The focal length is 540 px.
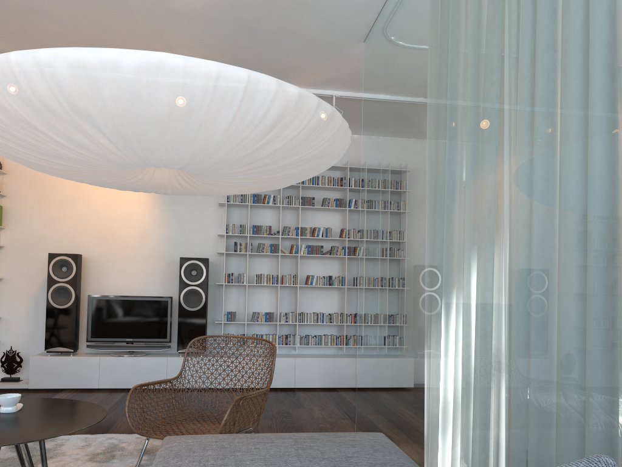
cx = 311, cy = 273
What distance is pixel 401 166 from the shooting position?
2.87 m

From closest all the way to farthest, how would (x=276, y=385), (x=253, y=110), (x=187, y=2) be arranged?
1. (x=253, y=110)
2. (x=187, y=2)
3. (x=276, y=385)

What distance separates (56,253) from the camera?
17.2ft

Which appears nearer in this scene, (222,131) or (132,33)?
(222,131)

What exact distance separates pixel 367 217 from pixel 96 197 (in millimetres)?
3368

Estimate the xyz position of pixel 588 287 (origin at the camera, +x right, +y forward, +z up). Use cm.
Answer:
(70, 135, -4)

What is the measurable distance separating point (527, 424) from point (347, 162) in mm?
4553

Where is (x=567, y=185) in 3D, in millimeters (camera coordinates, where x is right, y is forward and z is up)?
(689, 1446, 237)

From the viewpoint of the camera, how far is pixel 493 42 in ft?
6.17

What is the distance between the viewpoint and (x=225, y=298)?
5.79 meters

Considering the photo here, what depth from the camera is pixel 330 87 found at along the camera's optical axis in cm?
467

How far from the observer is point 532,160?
5.30ft

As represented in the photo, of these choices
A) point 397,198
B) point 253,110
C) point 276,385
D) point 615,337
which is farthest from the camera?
point 276,385

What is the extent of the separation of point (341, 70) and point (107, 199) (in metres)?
2.86

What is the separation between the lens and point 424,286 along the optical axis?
2484 mm

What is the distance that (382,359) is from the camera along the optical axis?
312 centimetres

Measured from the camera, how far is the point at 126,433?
3746 mm

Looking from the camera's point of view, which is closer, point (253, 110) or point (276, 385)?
point (253, 110)

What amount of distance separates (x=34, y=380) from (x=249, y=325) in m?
2.14

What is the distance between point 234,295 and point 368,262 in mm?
2620

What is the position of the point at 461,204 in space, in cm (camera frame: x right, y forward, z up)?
(59, 211, 27)

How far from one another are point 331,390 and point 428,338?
3267 mm

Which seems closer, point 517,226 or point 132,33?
point 517,226
